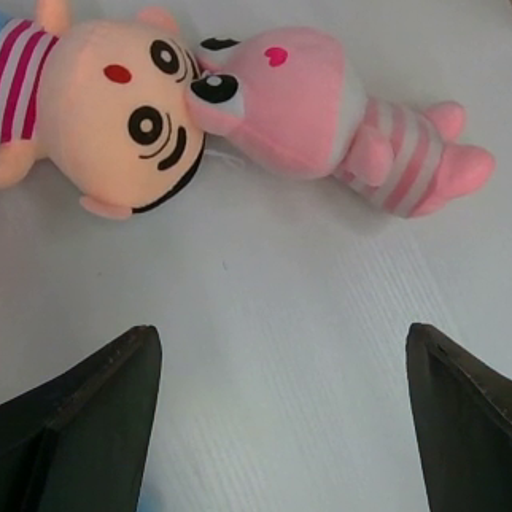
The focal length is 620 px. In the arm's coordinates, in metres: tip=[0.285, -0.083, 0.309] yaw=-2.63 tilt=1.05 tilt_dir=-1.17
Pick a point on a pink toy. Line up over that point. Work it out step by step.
Pink toy: at (285, 94)
Spot straight below the gripper: (203, 358)
Error right in the picture ≈ 0.038 m
Error up in the picture ≈ 0.152 m
Picture right, in the arm's axes = (cos(yaw), sin(yaw)) = (cos(-2.63), sin(-2.63)) = (-0.872, -0.490)
Picture up, in the arm's axes = (-sin(yaw), cos(yaw)) = (0.490, -0.872)
Move = error right · picture right + error up · picture up = 0.038 · (-0.872, -0.490) + 0.152 · (0.490, -0.872) = (0.041, -0.151) m
Goal = tip + move = (0.285, -0.083) + (0.041, -0.151) = (0.326, -0.234) m
Distance to move = √(0.041² + (-0.151)²) = 0.156 m
Lined up before the move (within 0.02 m)? 0.156 ≥ 0.02, so no
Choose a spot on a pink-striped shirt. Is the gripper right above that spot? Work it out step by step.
Pink-striped shirt: at (23, 46)
Spot straight below the gripper: (203, 358)
Error right in the picture ≈ -0.116 m
Error up in the picture ≈ 0.181 m
Picture right, in the arm's axes = (cos(yaw), sin(yaw)) = (cos(-2.63), sin(-2.63)) = (-0.872, -0.490)
Picture up, in the arm's axes = (-sin(yaw), cos(yaw)) = (0.490, -0.872)
Move = error right · picture right + error up · picture up = -0.116 · (-0.872, -0.490) + 0.181 · (0.490, -0.872) = (0.190, -0.101) m
Goal = tip + move = (0.285, -0.083) + (0.190, -0.101) = (0.475, -0.184) m
Distance to move = √(0.190² + (-0.101)²) = 0.215 m
Lined up (within 0.02 m)? 0.215 ≥ 0.02, so no
